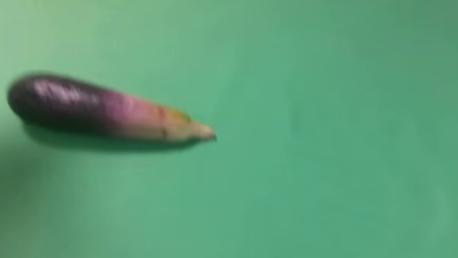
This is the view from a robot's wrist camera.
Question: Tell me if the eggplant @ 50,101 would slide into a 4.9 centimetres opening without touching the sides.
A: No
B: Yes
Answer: B

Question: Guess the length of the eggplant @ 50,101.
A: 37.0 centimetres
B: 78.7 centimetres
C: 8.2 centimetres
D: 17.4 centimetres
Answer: D

